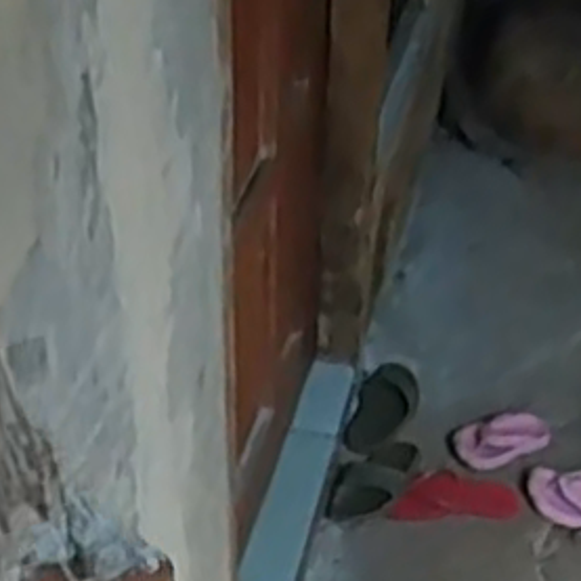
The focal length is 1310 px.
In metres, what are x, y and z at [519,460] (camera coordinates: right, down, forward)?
(0.398, 0.295, 2.250)

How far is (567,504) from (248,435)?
0.56 metres

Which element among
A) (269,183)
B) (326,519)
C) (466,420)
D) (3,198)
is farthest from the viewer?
(466,420)

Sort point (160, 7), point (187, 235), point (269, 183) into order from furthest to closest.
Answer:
1. point (269, 183)
2. point (187, 235)
3. point (160, 7)

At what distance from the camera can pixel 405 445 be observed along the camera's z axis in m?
2.17

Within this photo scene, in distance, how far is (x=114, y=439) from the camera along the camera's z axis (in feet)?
3.02

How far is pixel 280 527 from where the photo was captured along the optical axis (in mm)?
1979

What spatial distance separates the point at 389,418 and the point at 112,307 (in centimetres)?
146.7

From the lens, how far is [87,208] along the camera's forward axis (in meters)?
0.80

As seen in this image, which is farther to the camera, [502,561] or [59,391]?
[502,561]

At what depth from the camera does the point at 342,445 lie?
216.7cm

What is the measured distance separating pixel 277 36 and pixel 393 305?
94.6cm

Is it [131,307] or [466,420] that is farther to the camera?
[466,420]

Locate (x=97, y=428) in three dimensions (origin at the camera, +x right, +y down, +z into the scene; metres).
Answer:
(-0.128, 0.093, 0.885)

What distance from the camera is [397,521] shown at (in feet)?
6.68

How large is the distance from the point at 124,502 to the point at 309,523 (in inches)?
41.98

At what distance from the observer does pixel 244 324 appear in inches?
74.45

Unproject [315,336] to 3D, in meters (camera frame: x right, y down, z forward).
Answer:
(0.044, 0.080, 2.270)

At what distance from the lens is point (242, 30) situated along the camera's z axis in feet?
5.33

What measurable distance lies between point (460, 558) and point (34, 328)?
1400 mm

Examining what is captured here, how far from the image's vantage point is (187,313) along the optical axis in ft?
3.51

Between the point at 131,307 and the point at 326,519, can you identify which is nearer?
the point at 131,307

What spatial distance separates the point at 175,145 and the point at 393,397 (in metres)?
1.42
